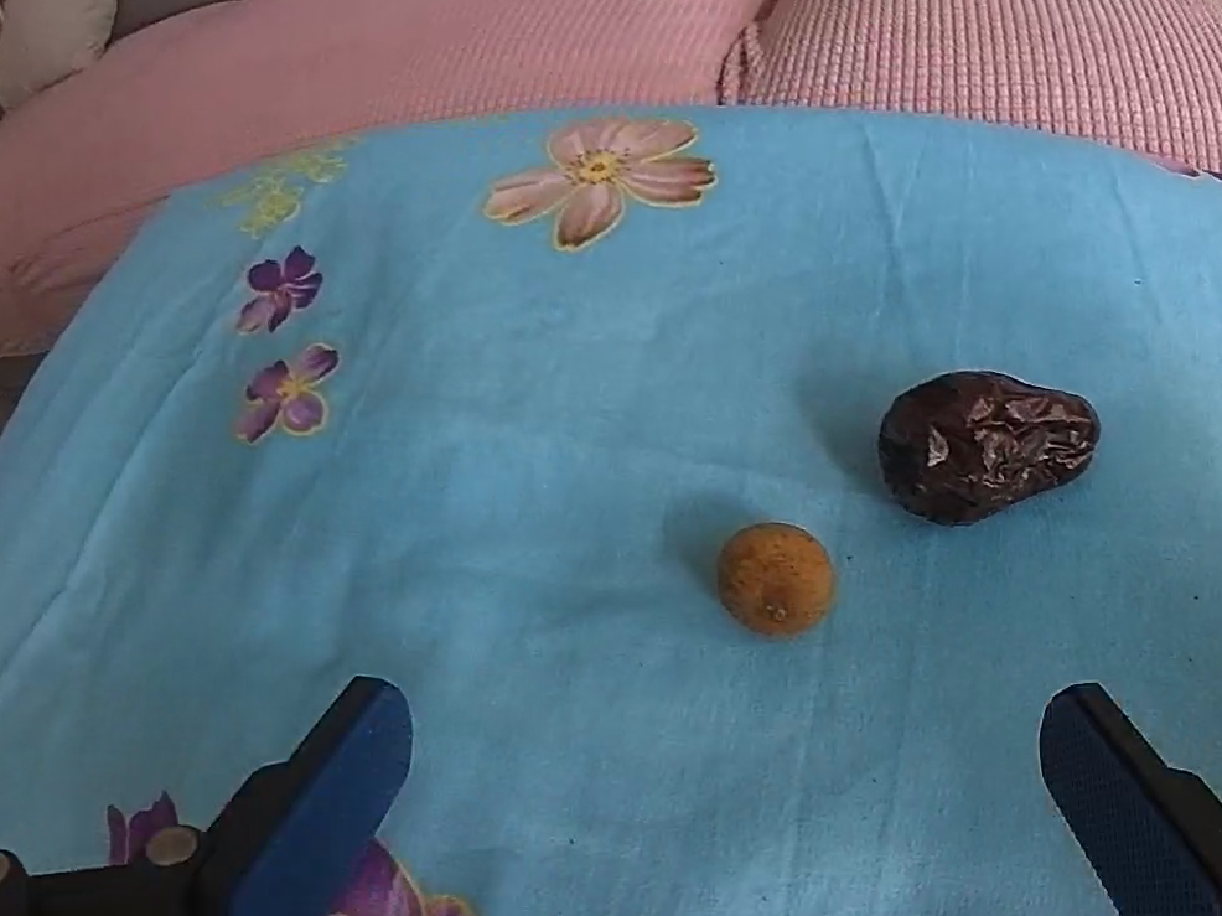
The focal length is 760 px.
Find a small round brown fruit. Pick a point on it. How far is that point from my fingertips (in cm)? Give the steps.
Where the fingertips would meet: pixel (718, 659), depth ≈ 13.1 cm
Small round brown fruit: pixel (778, 580), depth ≈ 16.1 cm
Forward = object depth − fingertip depth = 16.1 − 13.1 = 3.0 cm
Right of the fingertips ≈ 1.3 cm
Down from the fingertips ≈ -0.9 cm
Straight-line distance = √(forward² + right² + down²) = √(3.0² + 1.3² + (-0.9)²) = 3.4 cm
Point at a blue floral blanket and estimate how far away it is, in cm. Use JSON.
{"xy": [703, 910], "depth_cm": 13.6}
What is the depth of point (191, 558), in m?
0.194
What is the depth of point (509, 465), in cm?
20.3
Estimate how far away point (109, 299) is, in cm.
28.2
